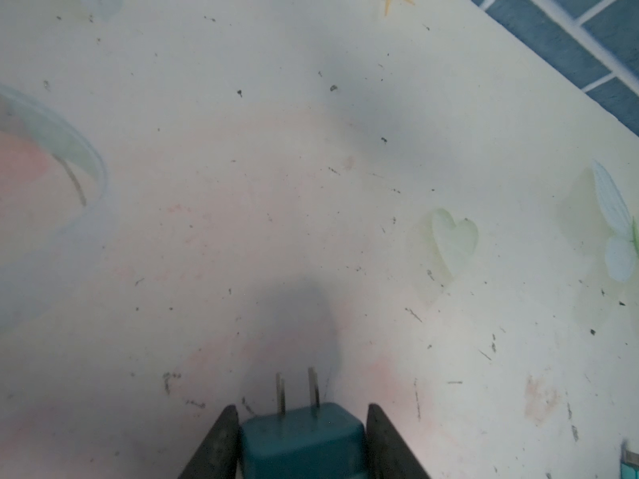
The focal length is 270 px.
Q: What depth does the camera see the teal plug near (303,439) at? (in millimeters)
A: Maybe 76 millimeters.
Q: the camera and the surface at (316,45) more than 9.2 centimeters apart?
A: Yes.
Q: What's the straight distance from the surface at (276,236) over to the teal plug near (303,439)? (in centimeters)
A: 6.9 centimeters
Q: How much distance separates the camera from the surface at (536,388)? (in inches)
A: The depth is 6.3 inches.
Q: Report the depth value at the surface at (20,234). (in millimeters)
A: The camera is 80 millimeters from the surface at (20,234).
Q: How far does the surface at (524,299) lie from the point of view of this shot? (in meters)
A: It's about 0.168 meters away.
